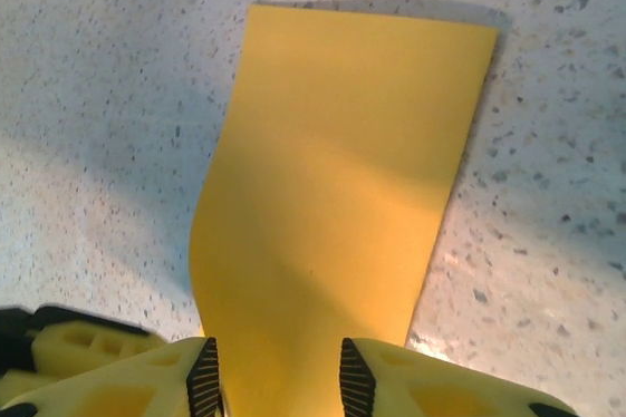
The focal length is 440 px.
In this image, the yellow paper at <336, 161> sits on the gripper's right.
